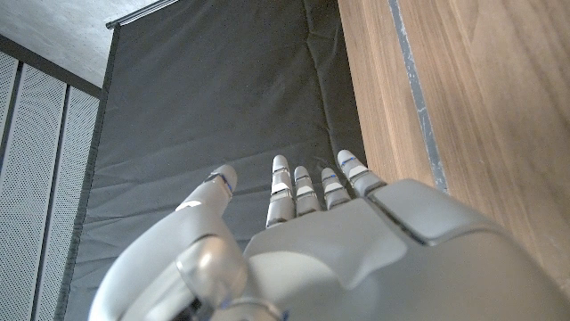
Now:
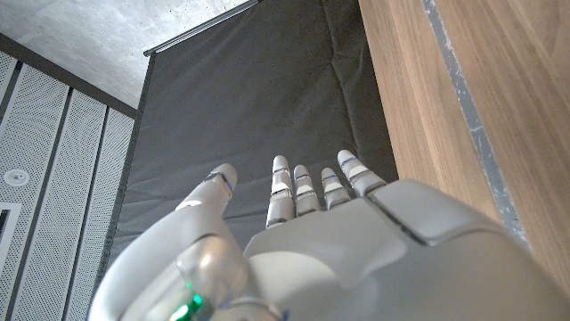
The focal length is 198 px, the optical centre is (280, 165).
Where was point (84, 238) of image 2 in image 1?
[50, 225]
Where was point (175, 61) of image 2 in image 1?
[142, 35]
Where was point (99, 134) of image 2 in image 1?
[59, 115]
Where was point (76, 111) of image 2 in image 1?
[29, 90]
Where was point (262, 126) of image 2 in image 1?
[237, 107]
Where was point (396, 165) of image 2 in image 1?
[364, 146]
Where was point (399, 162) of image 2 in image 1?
[366, 144]
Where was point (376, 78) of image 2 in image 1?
[348, 62]
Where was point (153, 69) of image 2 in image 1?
[118, 45]
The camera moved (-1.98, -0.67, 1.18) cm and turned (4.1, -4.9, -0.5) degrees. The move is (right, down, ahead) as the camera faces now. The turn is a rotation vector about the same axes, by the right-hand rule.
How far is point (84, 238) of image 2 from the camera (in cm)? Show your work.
Same point in image 1: (50, 225)
Lens distortion: small, but non-square pixels can throw off triangulation
Depth: about 101.6 cm
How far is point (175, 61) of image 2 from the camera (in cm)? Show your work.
Same point in image 1: (142, 35)
Lens distortion: small, but non-square pixels can throw off triangulation
Depth: about 84.0 cm
